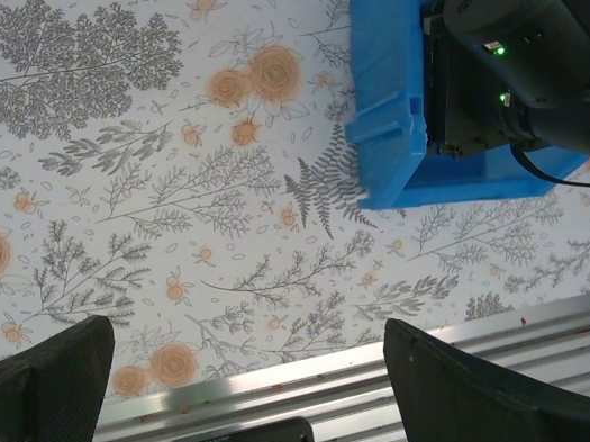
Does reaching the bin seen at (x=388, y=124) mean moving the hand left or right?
right
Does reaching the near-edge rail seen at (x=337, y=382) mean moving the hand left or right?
right
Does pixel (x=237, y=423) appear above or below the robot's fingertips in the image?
below
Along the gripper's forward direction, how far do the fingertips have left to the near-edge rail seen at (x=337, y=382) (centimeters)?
11.0
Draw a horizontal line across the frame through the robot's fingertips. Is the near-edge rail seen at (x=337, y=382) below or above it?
below
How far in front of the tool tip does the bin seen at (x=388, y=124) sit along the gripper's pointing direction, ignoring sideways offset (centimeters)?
18.8
